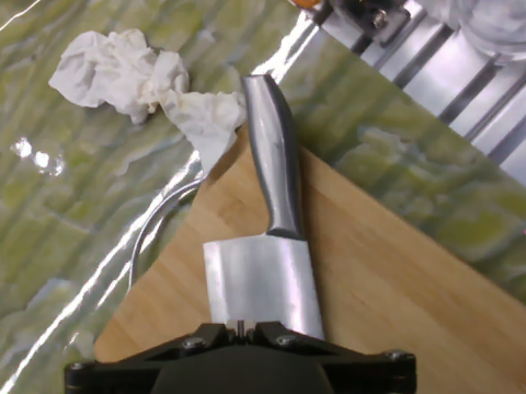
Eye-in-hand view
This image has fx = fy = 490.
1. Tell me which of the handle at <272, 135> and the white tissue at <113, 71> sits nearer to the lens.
Should be the handle.
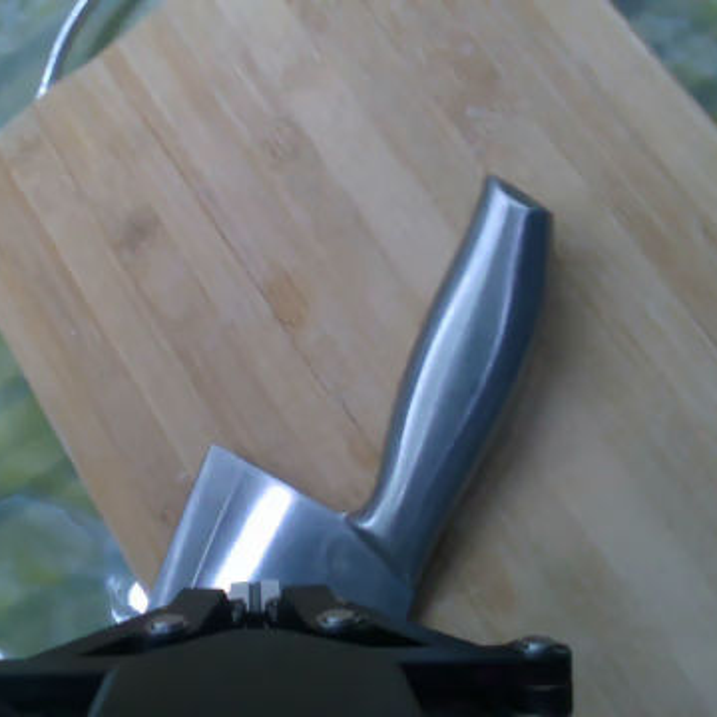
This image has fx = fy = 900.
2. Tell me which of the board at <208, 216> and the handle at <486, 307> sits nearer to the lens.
Should be the handle.
